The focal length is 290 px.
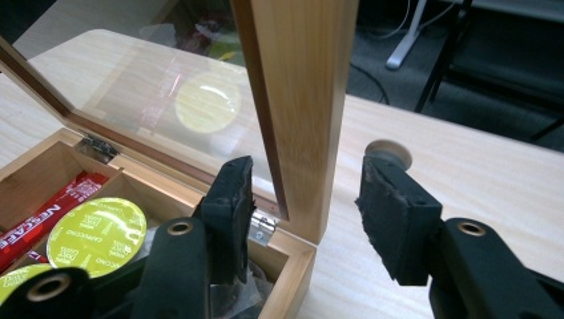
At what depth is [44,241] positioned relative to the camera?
0.568ft

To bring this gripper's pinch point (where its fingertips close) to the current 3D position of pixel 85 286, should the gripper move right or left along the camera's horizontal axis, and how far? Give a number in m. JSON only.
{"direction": "left", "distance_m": 0.045}

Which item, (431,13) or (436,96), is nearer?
(436,96)

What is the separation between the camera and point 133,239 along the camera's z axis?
0.179 metres

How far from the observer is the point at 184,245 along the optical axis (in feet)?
0.199

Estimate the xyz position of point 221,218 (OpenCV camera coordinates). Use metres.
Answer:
(-0.014, 0.014, 0.068)

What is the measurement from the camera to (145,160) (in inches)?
8.23

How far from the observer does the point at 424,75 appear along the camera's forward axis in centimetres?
150.1

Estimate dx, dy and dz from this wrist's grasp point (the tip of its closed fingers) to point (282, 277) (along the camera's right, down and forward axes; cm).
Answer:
(-0.8, 5.8, 4.6)

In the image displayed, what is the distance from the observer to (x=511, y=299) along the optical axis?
0.047 meters

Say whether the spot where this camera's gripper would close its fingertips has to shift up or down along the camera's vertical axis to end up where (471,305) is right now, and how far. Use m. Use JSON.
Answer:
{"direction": "down", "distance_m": 0.019}

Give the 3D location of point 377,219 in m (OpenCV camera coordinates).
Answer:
(0.028, 0.018, 0.084)

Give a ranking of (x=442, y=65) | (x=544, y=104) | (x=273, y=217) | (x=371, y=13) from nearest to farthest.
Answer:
(x=273, y=217) < (x=544, y=104) < (x=442, y=65) < (x=371, y=13)

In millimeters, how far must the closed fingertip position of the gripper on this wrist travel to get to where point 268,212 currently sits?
72

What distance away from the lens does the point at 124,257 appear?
0.561 feet

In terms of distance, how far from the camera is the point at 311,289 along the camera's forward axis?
225 mm

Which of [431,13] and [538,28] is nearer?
[538,28]

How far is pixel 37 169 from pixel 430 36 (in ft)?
6.752

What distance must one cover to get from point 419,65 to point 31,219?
1729 mm

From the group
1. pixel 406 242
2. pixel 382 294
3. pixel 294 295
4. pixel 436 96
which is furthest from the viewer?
pixel 436 96

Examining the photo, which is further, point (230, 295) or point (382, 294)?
point (382, 294)

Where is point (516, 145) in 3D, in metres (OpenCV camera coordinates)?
(0.266, -0.015, 0.324)

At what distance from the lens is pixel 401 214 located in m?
0.072

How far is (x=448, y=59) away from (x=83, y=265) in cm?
100.6

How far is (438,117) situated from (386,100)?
0.239 m

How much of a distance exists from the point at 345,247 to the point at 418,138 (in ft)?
0.547

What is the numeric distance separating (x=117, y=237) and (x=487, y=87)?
3.192ft
